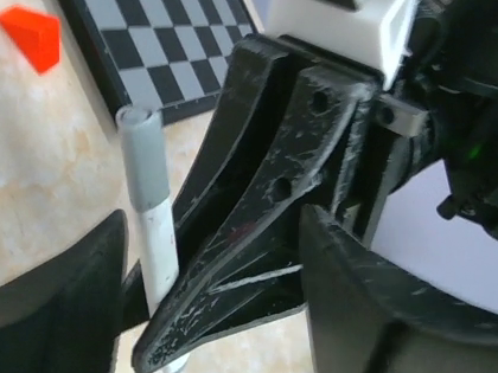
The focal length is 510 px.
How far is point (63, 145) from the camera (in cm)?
34.7
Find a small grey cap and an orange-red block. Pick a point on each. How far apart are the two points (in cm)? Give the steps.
Small grey cap: at (140, 121), depth ≈ 13.9 cm
Orange-red block: at (29, 26), depth ≈ 34.2 cm
Gap across the image ≈ 13.0 cm
Depth gap = 34.2 − 13.9 = 20.3 cm
Distance = √(gap across the image² + depth gap²) = √(13.0² + 20.3²) = 24.1 cm
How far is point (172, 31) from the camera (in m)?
0.477
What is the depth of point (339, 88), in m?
0.170
